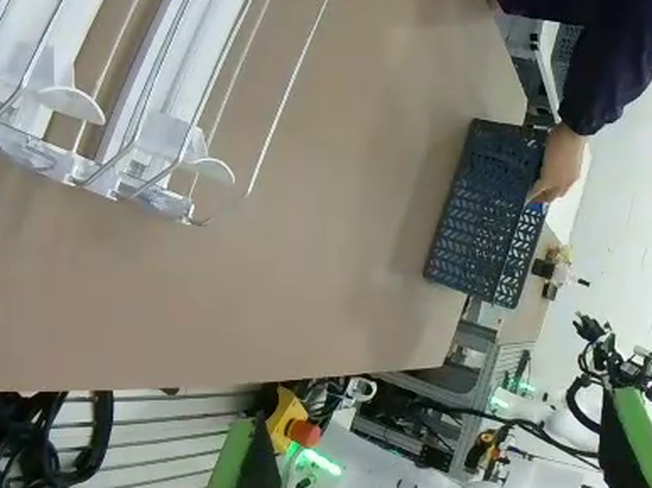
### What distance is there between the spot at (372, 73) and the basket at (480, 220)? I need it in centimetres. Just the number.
34.9

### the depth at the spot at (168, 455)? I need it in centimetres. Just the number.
75.2

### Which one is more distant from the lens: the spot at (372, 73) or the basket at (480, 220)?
basket at (480, 220)

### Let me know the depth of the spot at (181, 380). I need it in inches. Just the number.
20.5

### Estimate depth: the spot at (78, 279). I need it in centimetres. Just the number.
39.5

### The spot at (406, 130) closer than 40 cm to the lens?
Nope.

